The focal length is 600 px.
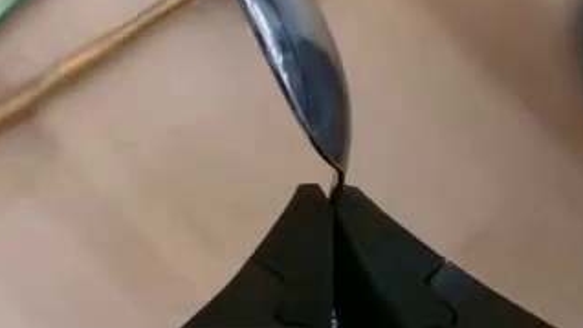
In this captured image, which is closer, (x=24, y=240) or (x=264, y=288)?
(x=264, y=288)

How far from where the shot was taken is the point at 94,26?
0.179 meters

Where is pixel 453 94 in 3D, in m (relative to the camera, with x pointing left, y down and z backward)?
(-0.051, -0.022, -0.185)

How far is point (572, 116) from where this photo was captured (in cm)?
18.7

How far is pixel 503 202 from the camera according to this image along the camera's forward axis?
18.8 centimetres

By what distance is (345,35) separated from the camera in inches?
7.18

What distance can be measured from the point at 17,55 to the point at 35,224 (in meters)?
0.052

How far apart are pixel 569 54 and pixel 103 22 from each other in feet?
0.480

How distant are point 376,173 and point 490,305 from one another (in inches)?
4.72

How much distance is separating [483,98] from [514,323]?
0.134 meters

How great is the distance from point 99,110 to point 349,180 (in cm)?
8.0

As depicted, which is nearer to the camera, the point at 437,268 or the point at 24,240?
the point at 437,268

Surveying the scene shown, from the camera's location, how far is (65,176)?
182 millimetres

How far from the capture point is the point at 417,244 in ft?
0.270

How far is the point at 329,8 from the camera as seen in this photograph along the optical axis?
18.2 cm

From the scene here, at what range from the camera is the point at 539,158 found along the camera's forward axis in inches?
7.37

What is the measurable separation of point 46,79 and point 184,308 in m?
0.082

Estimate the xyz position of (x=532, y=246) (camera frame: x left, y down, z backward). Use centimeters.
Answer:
(-7.5, 2.5, -18.9)

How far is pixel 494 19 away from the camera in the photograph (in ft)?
0.604

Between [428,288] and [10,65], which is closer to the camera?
[428,288]

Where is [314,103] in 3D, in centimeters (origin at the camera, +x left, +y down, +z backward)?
(-0.4, -1.0, -9.8)
